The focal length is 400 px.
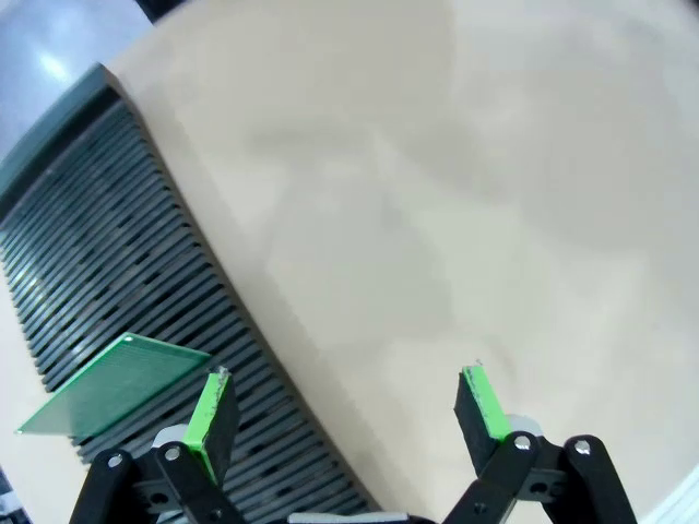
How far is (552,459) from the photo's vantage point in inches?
3.40

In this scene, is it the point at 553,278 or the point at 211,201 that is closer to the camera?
the point at 553,278

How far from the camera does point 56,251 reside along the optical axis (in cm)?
24.5

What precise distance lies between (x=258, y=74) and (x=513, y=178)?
204mm

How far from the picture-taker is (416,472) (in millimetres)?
230

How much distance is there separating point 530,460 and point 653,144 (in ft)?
0.99

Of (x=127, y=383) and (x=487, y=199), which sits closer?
(x=127, y=383)

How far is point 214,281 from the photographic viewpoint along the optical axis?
9.20 inches

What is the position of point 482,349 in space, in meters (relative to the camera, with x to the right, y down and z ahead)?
(0.085, 0.052, 0.238)

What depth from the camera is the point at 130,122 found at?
0.25 meters

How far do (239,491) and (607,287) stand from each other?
0.924ft

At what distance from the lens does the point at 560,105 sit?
254 millimetres

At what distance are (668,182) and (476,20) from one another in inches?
8.19

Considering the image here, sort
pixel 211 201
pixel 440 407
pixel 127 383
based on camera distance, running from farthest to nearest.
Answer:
pixel 211 201, pixel 440 407, pixel 127 383

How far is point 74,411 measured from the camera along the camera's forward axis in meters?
0.18

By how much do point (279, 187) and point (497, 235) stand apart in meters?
0.15

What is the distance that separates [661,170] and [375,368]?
278 mm

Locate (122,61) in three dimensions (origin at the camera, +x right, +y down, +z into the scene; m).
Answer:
(-0.209, -0.192, 0.289)

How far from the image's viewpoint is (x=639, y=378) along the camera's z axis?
0.23 m

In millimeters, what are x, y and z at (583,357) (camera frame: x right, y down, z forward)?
(161, 61, 232)

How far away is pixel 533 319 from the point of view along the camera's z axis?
0.24 m

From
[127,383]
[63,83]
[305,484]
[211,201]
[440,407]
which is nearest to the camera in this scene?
[127,383]

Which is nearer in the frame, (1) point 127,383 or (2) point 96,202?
(1) point 127,383
